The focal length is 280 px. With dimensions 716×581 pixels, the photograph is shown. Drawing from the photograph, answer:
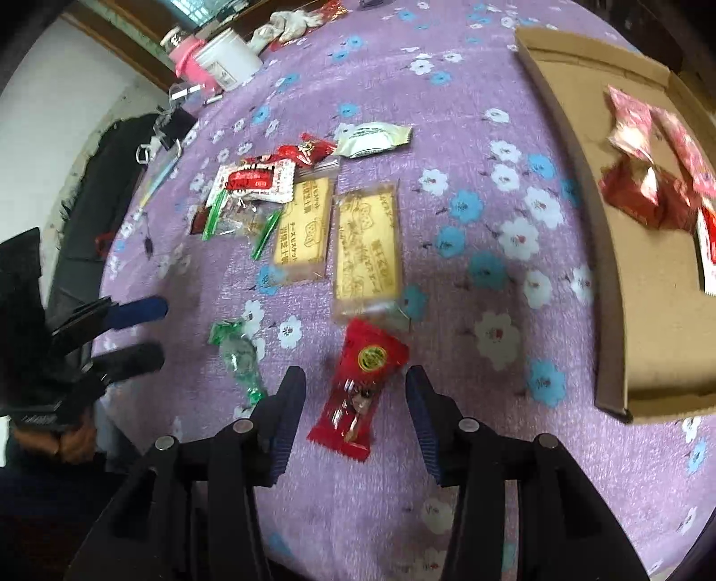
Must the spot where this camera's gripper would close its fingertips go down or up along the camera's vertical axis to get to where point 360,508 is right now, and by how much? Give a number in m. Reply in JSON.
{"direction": "down", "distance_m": 0.075}

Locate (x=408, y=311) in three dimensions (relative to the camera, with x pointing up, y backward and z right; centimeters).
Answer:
(-0.6, -14.1, 2.7)

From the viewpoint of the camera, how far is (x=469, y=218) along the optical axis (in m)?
0.14

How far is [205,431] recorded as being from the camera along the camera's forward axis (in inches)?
6.64

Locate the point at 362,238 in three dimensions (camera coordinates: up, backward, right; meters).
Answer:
(0.035, -0.152, 0.003)

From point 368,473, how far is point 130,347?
14.6cm

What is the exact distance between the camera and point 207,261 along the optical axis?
221 millimetres

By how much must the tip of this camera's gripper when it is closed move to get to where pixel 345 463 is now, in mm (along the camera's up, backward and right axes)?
(-51, -1, -7)

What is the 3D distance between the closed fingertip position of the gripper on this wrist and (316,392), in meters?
0.03

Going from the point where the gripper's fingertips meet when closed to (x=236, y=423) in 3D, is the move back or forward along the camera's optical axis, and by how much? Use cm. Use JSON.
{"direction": "back", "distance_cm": 5.2}

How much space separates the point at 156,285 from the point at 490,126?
1.166ft

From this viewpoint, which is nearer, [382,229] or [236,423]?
[236,423]

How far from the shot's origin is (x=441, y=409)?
0.08 m

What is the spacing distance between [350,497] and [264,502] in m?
0.07

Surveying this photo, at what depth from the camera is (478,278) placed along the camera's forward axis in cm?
13.1

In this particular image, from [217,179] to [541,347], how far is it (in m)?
0.25

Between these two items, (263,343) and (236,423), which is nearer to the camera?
(236,423)

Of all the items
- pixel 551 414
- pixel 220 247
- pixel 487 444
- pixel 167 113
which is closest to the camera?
pixel 487 444

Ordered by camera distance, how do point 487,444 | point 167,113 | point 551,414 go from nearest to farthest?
point 487,444, point 551,414, point 167,113

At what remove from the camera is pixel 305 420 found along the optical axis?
0.15 meters

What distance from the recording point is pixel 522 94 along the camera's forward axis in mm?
142

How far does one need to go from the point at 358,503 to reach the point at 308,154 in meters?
0.23

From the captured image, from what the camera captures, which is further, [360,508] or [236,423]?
[360,508]

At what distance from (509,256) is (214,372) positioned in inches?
8.19

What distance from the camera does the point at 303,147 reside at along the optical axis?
0.18 meters

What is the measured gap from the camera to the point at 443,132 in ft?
0.53

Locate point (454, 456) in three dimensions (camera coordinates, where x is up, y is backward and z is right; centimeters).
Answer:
(-4.5, -6.6, 2.8)
